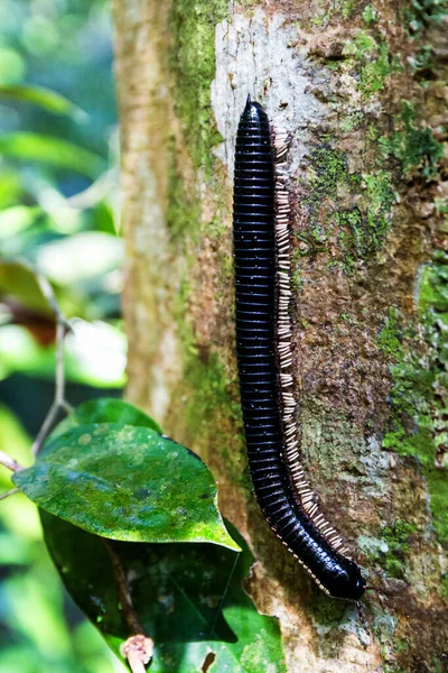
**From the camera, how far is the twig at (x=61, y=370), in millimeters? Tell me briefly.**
Estimated at 304 mm.

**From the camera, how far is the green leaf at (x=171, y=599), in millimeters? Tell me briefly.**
Estimated at 250 mm.

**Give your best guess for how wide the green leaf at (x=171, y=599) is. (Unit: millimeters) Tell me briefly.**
43 mm

